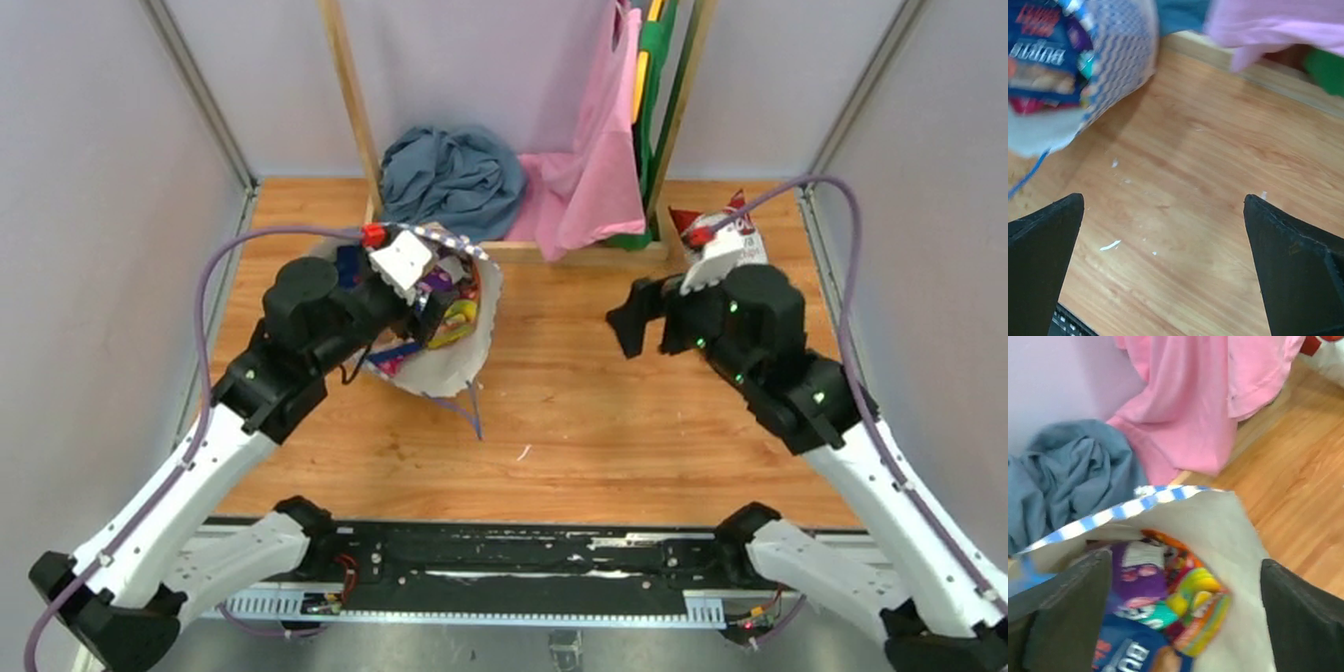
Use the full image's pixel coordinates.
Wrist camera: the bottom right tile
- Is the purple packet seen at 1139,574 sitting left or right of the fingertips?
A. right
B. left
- B.
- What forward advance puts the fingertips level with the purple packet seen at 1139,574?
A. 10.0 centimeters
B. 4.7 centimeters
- A.
